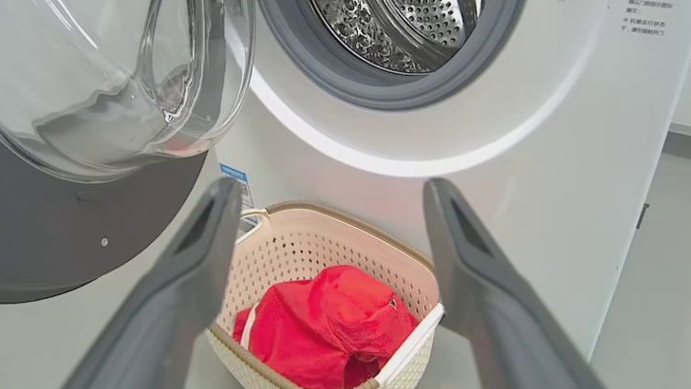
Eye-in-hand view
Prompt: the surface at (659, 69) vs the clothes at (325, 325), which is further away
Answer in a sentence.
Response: Between the surface at (659, 69) and the clothes at (325, 325), the one lying at greater depth is the clothes at (325, 325).

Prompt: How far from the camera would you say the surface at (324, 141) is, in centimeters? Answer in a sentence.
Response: The z-distance from the camera to the surface at (324, 141) is 49.5 cm.

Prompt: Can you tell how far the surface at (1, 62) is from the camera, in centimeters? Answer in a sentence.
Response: Along the camera's viewing axis, the surface at (1, 62) is 22.5 cm out.

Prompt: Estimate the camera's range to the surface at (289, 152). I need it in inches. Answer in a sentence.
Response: Looking through the camera, the surface at (289, 152) is about 21.3 in away.

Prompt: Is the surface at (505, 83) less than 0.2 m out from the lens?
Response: Nope

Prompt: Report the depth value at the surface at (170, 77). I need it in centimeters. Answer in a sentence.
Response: The surface at (170, 77) sits 30.3 cm from the camera.

